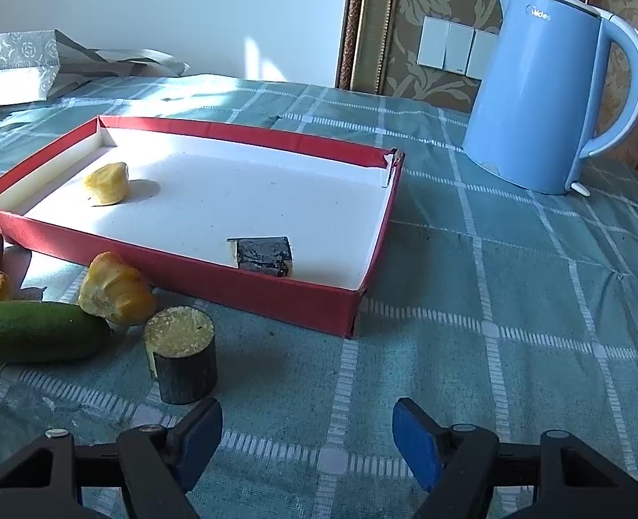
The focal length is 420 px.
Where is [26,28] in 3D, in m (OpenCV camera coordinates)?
(-0.698, -0.588, 0.750)

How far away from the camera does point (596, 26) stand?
0.334m

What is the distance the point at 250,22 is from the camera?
737 millimetres

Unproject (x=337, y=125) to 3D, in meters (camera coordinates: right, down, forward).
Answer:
(0.024, -0.165, 0.509)

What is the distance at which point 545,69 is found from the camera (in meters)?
0.386

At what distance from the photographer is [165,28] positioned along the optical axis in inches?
29.72

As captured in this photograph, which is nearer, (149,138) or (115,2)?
(149,138)

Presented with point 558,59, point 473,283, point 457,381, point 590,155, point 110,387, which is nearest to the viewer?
point 110,387

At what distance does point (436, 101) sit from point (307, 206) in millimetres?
495

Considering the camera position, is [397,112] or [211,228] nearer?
[211,228]

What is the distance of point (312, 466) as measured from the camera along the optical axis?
17.4 centimetres

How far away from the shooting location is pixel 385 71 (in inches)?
27.23

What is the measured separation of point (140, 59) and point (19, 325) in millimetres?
612

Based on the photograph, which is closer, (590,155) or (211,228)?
(211,228)

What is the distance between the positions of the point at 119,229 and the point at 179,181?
0.080 metres

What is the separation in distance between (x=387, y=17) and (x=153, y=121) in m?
0.452

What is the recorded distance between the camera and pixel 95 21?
746 millimetres

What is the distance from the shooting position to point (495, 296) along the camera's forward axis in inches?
11.23

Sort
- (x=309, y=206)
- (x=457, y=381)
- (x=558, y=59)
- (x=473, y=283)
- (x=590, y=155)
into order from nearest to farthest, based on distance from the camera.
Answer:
(x=457, y=381)
(x=473, y=283)
(x=309, y=206)
(x=558, y=59)
(x=590, y=155)

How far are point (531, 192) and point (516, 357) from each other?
0.273m

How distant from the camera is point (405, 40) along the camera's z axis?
25.82 inches

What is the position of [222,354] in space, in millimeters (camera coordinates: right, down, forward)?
(-51, 50, 220)
